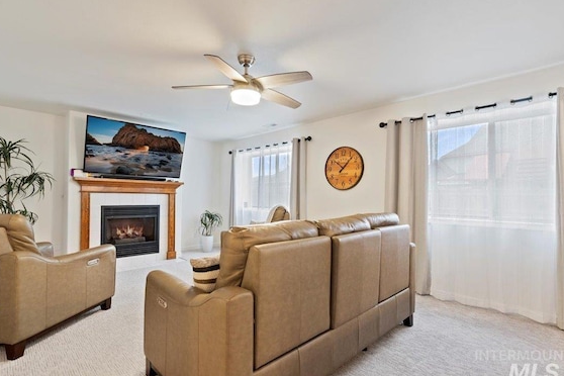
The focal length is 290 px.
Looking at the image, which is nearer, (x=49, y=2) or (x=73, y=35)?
(x=49, y=2)

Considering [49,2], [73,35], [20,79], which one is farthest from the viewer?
[20,79]

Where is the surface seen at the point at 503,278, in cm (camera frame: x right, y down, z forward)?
(237, 97, 313)

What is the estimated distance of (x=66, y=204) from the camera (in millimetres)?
4465

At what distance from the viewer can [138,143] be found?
4846 mm

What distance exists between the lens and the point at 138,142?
15.9 feet

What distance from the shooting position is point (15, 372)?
1922mm

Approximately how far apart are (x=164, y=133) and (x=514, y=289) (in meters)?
5.32

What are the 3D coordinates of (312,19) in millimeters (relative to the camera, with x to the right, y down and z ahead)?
(223, -1226, 2161)

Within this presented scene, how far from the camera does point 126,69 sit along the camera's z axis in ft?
9.84

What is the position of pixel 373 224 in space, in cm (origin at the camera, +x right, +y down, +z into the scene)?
(76, 31, 243)

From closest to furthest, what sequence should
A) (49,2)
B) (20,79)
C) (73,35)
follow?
1. (49,2)
2. (73,35)
3. (20,79)

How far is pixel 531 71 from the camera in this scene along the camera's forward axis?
303cm

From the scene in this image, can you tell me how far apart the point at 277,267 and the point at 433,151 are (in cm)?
298

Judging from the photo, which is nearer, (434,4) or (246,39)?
(434,4)

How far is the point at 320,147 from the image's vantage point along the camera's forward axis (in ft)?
16.3

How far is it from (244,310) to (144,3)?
2.07 m

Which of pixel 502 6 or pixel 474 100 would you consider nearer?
pixel 502 6

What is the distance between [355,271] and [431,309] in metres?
1.76

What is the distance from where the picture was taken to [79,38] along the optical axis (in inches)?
95.2

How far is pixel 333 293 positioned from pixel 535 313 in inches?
98.5

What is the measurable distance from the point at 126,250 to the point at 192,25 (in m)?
4.06

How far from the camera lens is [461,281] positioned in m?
3.40
